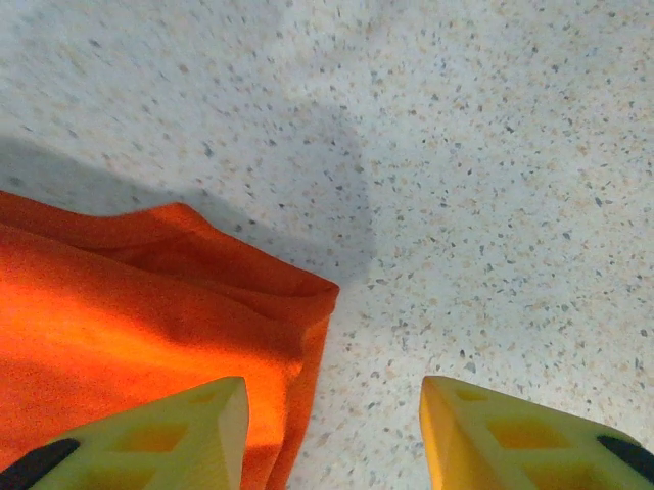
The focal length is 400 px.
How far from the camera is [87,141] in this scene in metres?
0.169

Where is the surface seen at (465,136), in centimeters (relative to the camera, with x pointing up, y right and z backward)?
(5.5, 6.7, -19.4)

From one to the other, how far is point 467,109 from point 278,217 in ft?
0.355

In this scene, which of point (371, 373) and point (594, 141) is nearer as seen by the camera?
point (371, 373)

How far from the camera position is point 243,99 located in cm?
18.2

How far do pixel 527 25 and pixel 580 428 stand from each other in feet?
0.714

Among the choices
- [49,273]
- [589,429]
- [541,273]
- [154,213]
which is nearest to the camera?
[589,429]

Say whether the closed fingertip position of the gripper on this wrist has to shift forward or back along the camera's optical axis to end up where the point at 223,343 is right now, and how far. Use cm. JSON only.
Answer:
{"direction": "forward", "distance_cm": 4.1}

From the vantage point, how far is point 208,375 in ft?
0.448

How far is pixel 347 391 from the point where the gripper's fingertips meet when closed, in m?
0.078

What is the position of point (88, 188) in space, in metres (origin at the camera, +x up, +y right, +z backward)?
(0.025, -0.100, -0.166)

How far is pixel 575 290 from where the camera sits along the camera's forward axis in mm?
189

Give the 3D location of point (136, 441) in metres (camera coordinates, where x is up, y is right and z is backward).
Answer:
(-0.034, -0.034, -0.071)

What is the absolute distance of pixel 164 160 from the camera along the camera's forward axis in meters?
0.172

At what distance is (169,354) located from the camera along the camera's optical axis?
0.132 metres

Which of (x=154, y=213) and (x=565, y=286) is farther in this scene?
(x=565, y=286)

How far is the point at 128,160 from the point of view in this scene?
170 mm

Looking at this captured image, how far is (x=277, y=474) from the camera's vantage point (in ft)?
0.499

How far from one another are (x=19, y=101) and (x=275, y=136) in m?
0.108

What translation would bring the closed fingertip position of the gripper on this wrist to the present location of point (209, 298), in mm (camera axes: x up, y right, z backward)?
(17, -43, -46)

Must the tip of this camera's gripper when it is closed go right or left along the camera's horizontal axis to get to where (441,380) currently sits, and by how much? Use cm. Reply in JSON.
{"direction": "right", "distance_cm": 2.3}

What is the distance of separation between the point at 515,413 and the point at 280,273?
0.110 metres

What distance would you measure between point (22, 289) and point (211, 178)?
8.0 centimetres

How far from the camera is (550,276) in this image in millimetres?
188

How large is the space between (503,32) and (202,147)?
0.165m

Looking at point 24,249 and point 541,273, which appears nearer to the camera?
point 24,249

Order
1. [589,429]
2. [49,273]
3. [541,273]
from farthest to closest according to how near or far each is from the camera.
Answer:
[541,273]
[49,273]
[589,429]
